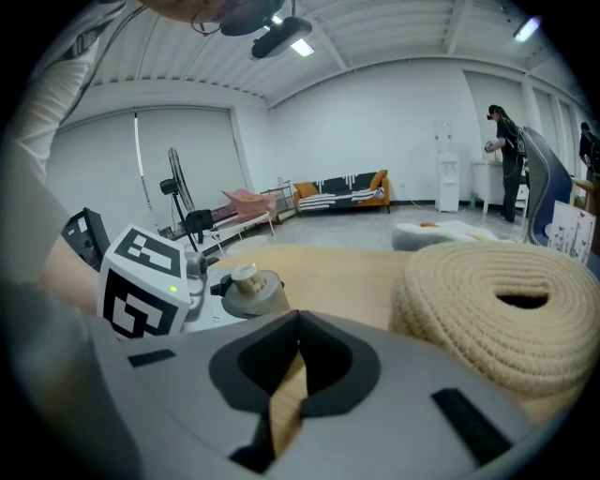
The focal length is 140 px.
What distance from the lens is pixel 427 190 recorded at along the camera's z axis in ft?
6.461

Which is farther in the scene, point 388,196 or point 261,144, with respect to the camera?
point 261,144

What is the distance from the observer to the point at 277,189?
2839 millimetres

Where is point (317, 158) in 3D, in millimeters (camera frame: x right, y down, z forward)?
(317, -1784, 2785)

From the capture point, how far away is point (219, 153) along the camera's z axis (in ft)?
7.122

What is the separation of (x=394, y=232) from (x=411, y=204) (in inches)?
91.60

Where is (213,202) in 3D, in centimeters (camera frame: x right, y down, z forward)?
(-160.5, -68.3, 222.7)

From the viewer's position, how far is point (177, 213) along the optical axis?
1.741 meters

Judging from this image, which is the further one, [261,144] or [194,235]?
[261,144]

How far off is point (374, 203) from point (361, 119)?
168.8 cm

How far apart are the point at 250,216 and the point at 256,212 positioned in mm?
551

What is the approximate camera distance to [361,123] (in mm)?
2055

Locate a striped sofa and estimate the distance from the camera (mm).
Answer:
(343,193), 2344 mm

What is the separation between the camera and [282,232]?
7.426ft

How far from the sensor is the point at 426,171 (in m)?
1.854

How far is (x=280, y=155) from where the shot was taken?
3.120m

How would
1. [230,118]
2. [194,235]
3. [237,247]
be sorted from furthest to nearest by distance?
[230,118] → [194,235] → [237,247]

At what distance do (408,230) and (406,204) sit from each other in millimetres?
2390
